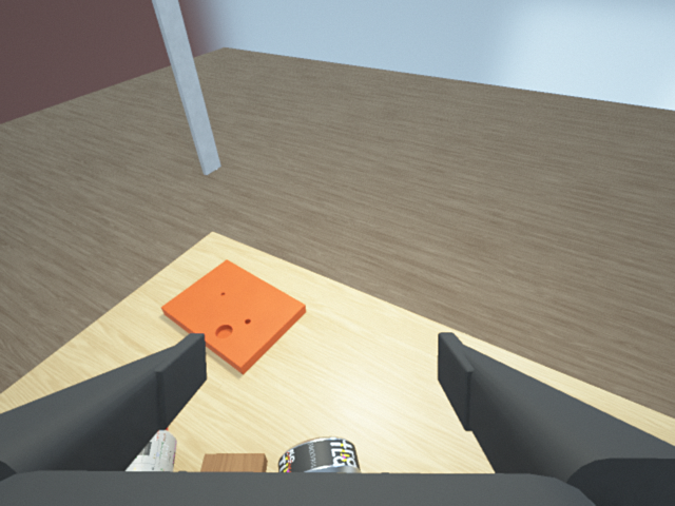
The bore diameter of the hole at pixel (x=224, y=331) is 1.0 in.
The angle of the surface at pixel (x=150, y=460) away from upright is 49°.
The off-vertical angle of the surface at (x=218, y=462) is 90°.
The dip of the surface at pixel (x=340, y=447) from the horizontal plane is 36°.
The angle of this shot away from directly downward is 48°.
